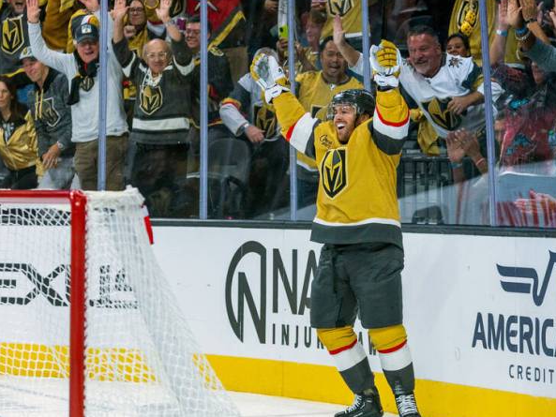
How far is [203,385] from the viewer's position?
9474 mm

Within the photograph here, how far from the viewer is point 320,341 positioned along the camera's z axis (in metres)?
13.6

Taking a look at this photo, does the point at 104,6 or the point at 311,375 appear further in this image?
the point at 104,6

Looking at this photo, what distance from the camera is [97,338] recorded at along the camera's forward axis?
389 inches

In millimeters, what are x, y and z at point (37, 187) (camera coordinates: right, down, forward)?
(-1510, -130, 17566)

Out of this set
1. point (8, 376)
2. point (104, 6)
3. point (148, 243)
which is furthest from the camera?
point (104, 6)

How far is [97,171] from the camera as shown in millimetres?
16634

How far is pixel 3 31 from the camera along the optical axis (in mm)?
17844

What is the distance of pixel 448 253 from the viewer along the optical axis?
1237 centimetres

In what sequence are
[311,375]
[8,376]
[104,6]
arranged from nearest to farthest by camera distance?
1. [8,376]
2. [311,375]
3. [104,6]

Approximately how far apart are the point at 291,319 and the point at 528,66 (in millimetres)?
2114

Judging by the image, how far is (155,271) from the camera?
31.9ft

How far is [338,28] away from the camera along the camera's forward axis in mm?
14497

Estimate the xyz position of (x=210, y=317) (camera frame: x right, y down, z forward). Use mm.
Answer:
(-361, 582, 14923)

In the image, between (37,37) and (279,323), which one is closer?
(279,323)

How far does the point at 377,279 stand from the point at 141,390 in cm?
228

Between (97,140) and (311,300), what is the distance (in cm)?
471

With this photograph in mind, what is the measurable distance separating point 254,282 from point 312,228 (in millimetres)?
2172

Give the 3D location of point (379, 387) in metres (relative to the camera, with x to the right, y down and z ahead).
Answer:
(0.48, 0.84, 13.13)

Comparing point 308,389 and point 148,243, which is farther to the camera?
point 308,389

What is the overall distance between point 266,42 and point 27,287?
4051mm

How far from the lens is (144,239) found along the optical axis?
9630 mm

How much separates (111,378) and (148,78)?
21.4 feet
